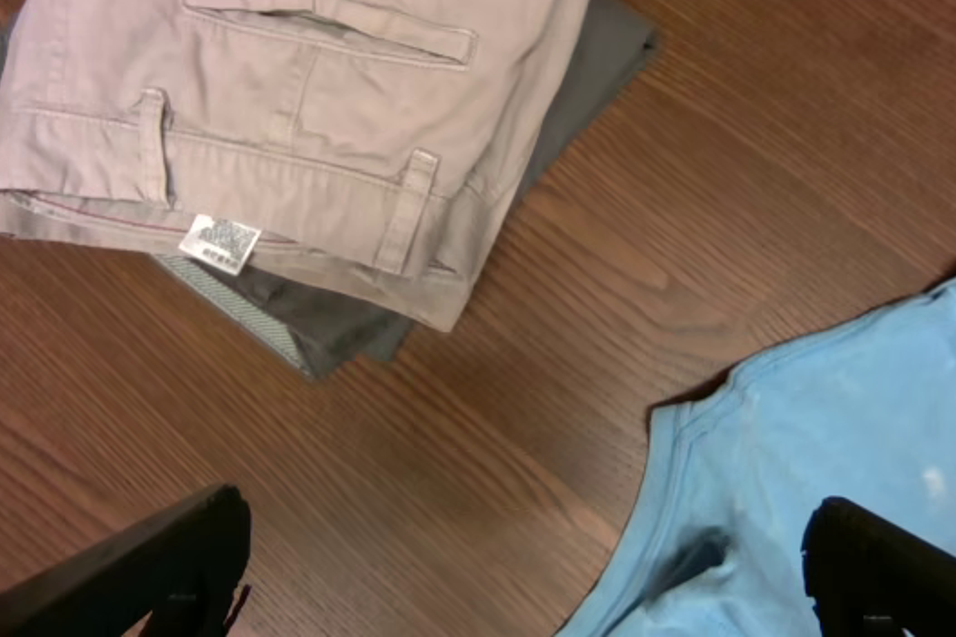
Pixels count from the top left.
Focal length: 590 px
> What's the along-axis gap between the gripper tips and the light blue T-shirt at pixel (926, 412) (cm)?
Approximately 18.3 centimetres.
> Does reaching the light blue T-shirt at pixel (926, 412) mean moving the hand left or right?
Right.
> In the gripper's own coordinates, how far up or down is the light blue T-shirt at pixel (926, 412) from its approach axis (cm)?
Down by 11.1 centimetres.
